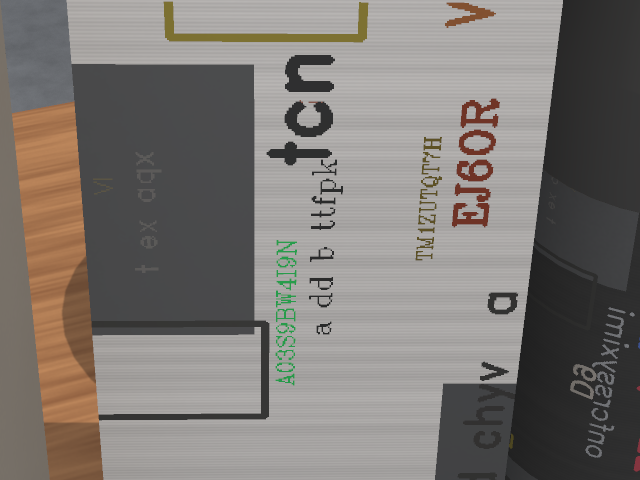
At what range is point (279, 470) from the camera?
0.281 meters

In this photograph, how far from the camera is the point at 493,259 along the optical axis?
25.6cm

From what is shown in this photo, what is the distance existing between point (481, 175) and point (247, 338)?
0.049m

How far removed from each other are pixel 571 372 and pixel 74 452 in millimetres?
143

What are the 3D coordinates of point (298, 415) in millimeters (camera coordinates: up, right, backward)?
(-30, -4, -274)

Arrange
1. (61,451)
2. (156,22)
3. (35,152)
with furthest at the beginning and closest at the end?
(35,152)
(61,451)
(156,22)

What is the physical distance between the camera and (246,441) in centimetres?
27.7

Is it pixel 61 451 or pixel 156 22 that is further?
pixel 61 451

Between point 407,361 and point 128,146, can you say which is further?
point 407,361

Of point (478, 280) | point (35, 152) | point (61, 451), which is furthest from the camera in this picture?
point (35, 152)

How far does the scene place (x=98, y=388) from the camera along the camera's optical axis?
0.269 m

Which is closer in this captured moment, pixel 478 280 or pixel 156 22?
pixel 156 22

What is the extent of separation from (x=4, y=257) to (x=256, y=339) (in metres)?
0.047

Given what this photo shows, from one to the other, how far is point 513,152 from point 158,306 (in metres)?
0.063

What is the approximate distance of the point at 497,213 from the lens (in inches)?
9.87

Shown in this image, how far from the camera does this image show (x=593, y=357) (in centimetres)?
29.6

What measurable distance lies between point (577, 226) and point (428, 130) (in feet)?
0.176

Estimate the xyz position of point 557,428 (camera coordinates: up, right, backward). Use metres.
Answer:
(-0.037, 0.046, -0.310)

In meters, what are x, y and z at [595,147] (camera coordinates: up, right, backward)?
(0.016, 0.048, -0.273)

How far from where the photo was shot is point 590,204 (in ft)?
0.916

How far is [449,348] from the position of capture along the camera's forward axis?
266 mm

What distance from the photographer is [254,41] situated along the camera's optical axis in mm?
232
